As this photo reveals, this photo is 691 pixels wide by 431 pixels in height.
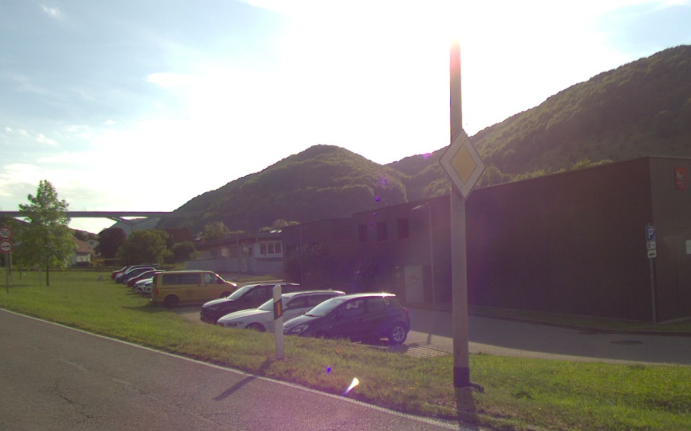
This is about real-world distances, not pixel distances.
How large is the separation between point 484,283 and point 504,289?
137 cm

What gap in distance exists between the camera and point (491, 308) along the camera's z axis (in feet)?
83.0

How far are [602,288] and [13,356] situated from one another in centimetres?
1890

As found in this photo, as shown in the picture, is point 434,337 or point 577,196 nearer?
point 434,337

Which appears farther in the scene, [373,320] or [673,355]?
[373,320]

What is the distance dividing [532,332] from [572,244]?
5.61 m

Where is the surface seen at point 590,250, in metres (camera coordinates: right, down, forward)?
(9.49, 1.31, 20.38)

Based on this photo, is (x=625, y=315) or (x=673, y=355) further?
(x=625, y=315)

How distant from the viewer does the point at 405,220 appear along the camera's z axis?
32328mm

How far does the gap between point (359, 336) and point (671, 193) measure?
493 inches

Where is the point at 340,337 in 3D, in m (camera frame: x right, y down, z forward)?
(-0.13, 3.26, 14.53)

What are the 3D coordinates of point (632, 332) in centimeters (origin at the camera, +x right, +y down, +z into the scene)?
(865, 343, 1567)

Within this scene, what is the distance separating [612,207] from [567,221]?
2.16 meters

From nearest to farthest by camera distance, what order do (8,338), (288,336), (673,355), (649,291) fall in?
(8,338)
(673,355)
(288,336)
(649,291)

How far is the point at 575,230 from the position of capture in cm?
2093

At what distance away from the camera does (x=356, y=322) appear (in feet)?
48.3

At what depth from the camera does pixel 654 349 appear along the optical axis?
499 inches

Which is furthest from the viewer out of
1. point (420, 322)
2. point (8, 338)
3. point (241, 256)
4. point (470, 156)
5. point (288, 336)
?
point (241, 256)

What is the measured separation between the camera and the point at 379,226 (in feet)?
114

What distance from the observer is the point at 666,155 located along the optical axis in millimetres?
18451

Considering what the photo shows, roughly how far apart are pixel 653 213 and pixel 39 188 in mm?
41605

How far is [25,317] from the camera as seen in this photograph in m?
15.0

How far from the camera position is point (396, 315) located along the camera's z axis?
1542 cm
